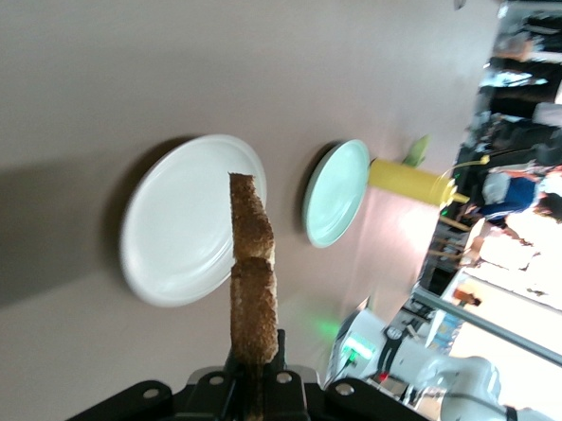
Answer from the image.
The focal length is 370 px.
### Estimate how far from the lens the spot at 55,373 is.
360 mm or so.

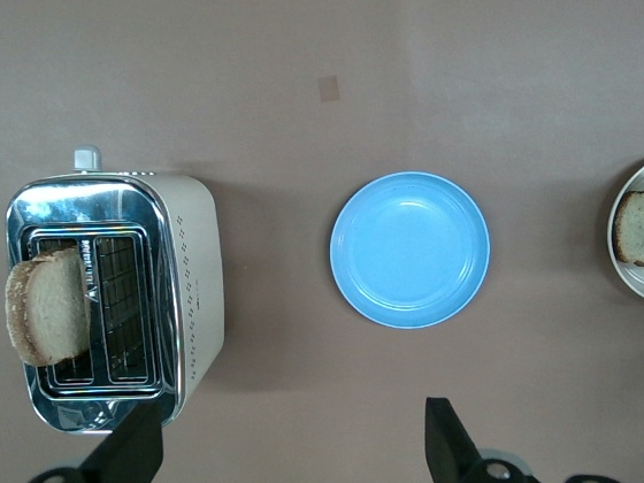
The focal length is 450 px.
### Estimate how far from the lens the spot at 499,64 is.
545 mm or so.

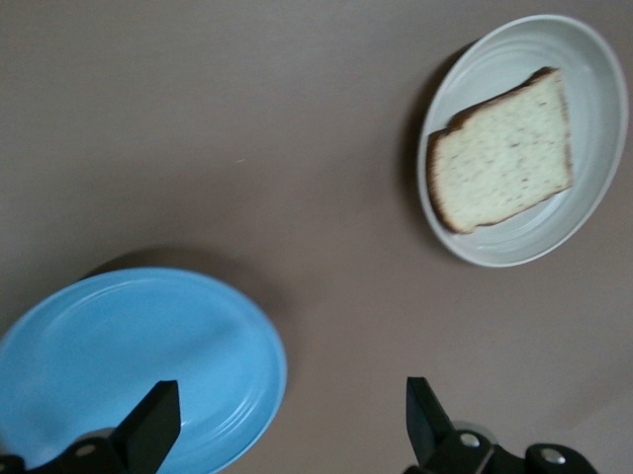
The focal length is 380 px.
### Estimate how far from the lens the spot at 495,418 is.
442 mm or so.

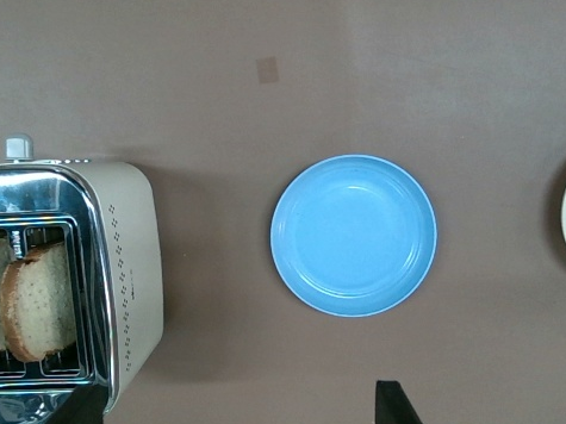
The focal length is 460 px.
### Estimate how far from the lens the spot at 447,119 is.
565 mm or so.

